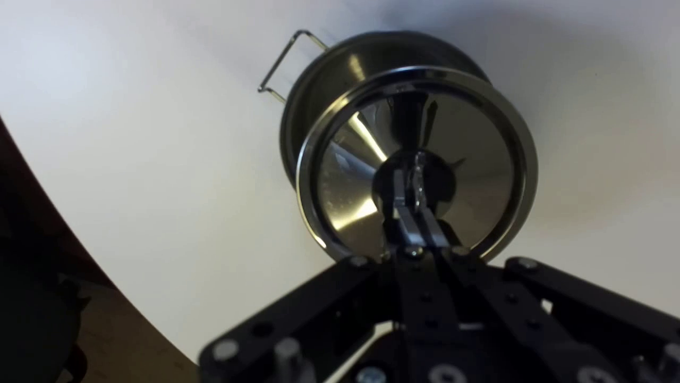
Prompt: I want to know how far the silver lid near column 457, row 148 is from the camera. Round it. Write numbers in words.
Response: seventeen centimetres

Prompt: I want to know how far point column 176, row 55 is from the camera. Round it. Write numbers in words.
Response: twenty-one centimetres

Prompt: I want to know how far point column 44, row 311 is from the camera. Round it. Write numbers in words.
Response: seventy-six centimetres

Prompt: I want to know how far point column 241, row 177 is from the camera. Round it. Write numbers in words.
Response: twenty-four centimetres

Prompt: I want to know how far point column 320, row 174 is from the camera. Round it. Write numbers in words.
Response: eighteen centimetres

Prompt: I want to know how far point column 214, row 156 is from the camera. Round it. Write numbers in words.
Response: twenty-four centimetres

